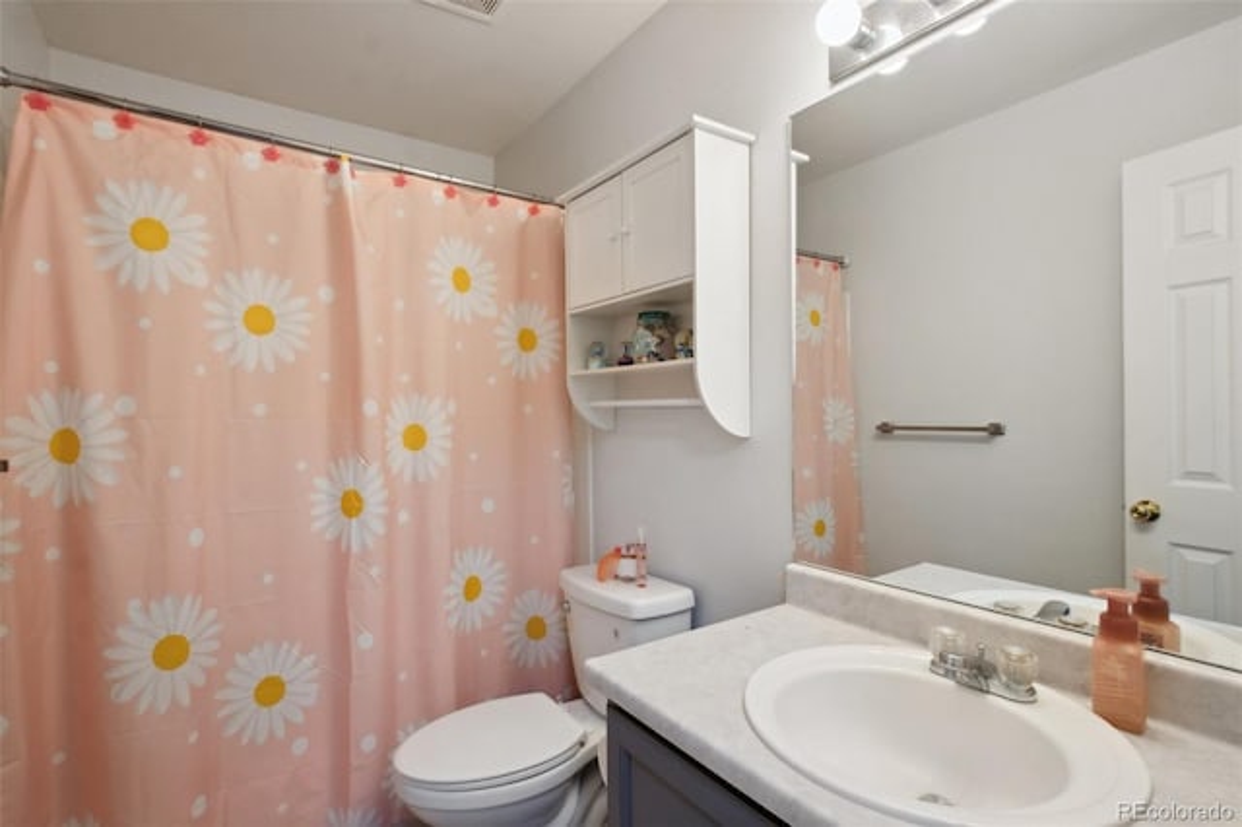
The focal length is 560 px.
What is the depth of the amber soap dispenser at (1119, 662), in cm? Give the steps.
Endpoints: (1119, 588), (1119, 729)
Actual size ~ 18.8 cm
Apparent size = 729 - 588 = 141 px
Distance from the camera = focal length * actual size / apparent size = 560 * 18.8 / 141 = 74.7 cm
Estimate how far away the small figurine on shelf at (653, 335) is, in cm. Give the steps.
Endpoints: (653, 310), (653, 361)
Actual size ~ 14.2 cm
Apparent size = 361 - 310 = 51 px
Distance from the camera = focal length * actual size / apparent size = 560 * 14.2 / 51 = 155.9 cm
